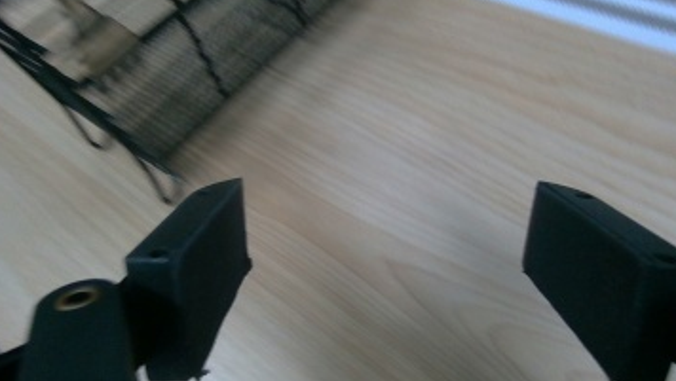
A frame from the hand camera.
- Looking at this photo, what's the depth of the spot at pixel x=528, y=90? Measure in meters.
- 0.209 meters
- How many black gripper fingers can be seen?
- Two gripper fingers can be seen.
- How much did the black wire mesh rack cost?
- I can't tell from the photo what the rack cost.
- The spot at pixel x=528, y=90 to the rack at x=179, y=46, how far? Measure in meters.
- 0.210 meters
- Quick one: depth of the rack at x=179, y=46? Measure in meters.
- 0.262 meters
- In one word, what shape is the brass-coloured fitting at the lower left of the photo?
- Round
